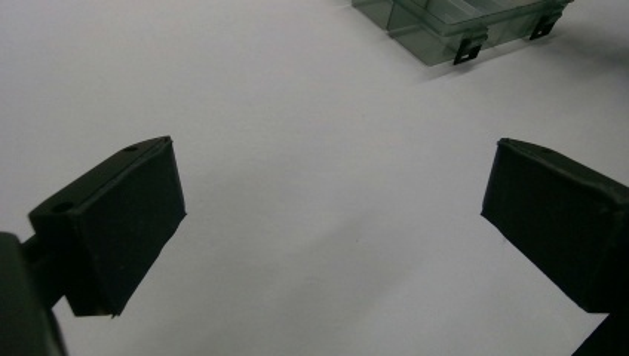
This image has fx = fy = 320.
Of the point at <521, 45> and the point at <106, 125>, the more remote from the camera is the point at <521, 45>.
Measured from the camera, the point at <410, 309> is 6.2 in away.
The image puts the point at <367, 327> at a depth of 5.9 in.
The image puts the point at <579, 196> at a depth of 2.7 in.
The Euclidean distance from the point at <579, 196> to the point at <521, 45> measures 13.6 in.
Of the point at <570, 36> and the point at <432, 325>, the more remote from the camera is the point at <570, 36>.
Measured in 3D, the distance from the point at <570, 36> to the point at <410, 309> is 15.3 in.
